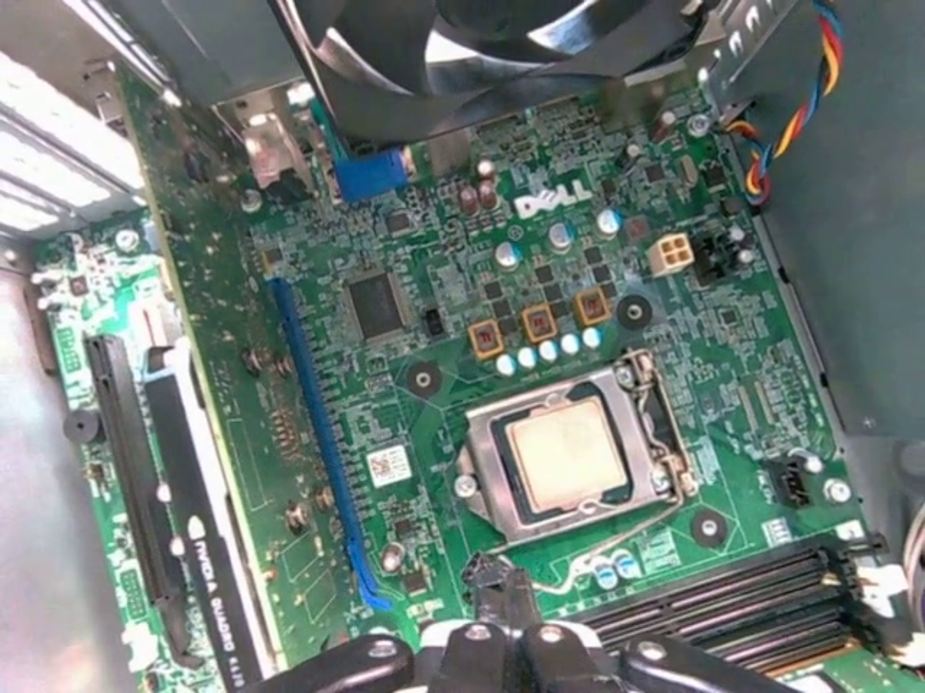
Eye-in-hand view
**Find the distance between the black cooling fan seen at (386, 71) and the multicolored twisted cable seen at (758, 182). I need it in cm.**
10.2

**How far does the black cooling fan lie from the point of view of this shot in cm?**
13.2

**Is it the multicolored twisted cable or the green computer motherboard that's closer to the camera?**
multicolored twisted cable

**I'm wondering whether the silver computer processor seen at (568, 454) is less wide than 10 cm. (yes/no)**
Yes.

